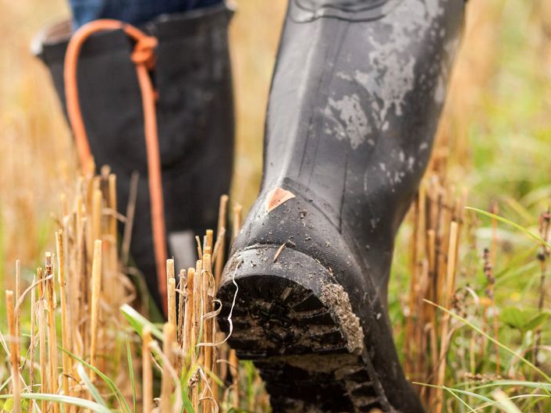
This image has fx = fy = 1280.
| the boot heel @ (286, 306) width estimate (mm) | 84 |
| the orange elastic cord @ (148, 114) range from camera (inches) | 37.4 |
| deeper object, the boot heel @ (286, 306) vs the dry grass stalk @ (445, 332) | dry grass stalk |
